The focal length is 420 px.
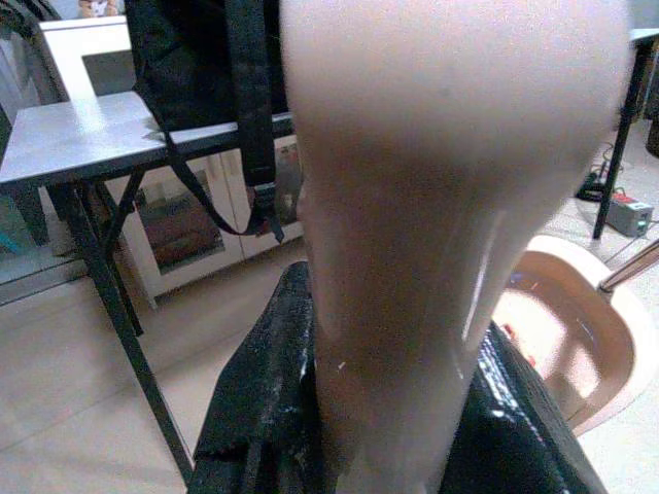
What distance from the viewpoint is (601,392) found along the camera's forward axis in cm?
48.3

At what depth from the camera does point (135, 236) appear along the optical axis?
3.750ft

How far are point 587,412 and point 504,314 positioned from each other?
0.495 ft

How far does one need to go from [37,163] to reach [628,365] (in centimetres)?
74.4

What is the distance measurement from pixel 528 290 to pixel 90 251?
616 millimetres

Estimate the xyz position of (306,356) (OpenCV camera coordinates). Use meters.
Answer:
(-0.004, 0.016, 0.061)

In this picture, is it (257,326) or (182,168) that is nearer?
(257,326)

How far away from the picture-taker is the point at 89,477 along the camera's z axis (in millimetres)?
816

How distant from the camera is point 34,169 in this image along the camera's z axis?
0.501 metres

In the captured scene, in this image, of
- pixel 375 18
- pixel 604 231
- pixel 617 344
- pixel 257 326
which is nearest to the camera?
pixel 375 18

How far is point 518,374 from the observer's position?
6.1 cm

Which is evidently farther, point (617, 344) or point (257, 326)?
point (617, 344)

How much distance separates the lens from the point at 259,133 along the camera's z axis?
51.7 centimetres

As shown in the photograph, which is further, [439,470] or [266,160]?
[266,160]

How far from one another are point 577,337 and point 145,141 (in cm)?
61.3

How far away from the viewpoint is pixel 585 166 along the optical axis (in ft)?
0.180

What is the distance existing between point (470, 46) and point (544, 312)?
58.5 centimetres

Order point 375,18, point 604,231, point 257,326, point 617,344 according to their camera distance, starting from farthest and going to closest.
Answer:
point 604,231
point 617,344
point 257,326
point 375,18

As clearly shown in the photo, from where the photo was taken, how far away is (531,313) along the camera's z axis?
1.848 feet

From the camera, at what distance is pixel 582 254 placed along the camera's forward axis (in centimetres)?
51.8

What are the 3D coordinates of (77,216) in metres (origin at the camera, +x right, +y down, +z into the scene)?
(-0.340, -0.041, 0.553)

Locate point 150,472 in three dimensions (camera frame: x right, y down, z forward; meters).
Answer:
(-0.354, 0.436, 0.806)
